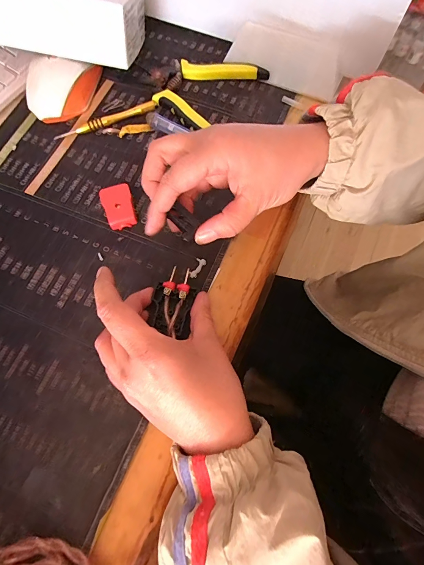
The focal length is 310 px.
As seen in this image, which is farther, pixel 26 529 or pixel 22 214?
pixel 22 214

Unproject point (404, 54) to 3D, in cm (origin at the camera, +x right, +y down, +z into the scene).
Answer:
(75.3, -89.3, 119.5)

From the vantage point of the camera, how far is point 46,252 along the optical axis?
0.293 metres

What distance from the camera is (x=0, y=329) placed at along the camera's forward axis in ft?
0.887

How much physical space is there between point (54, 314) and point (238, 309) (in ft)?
0.542

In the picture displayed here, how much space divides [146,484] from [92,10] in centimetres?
42.4

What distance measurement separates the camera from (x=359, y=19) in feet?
0.981

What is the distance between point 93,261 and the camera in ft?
0.947

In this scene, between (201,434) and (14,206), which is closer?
(201,434)

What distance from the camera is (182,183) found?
0.219m

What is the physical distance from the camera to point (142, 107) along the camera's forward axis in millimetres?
340

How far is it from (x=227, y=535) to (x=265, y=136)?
0.813 ft

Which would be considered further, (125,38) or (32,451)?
(125,38)

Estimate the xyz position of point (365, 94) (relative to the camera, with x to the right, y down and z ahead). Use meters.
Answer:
(0.111, -0.136, 0.220)

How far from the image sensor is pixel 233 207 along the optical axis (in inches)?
9.10

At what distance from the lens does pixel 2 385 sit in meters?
0.256

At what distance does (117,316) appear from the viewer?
0.202 m

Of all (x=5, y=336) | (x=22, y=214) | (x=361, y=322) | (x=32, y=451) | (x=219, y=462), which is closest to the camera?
(x=219, y=462)

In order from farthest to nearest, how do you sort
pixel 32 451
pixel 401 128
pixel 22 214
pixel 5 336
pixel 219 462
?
1. pixel 22 214
2. pixel 5 336
3. pixel 32 451
4. pixel 401 128
5. pixel 219 462

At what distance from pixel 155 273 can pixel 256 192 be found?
0.119 m

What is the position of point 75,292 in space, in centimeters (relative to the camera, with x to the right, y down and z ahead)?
(-12.5, 1.0, 28.0)

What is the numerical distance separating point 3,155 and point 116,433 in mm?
314

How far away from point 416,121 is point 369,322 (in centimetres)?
20.8
